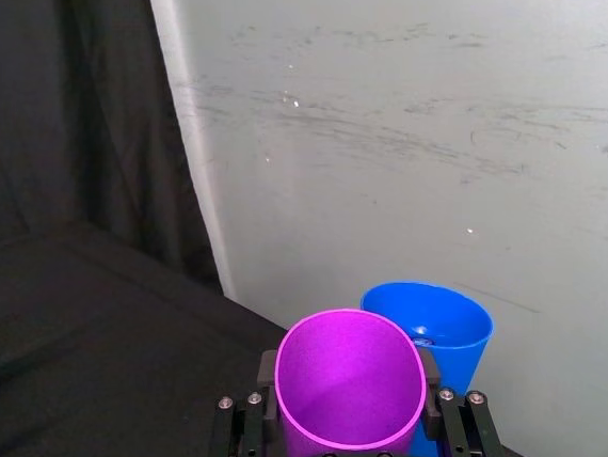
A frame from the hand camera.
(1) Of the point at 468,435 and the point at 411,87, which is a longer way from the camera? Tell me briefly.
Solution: I'd go with the point at 411,87.
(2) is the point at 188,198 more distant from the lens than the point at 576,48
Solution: Yes.
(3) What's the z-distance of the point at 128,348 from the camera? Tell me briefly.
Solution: That's 458mm.
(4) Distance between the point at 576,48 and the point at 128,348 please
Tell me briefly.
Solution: approx 561mm
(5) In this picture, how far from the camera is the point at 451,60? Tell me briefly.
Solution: Maybe 501mm.
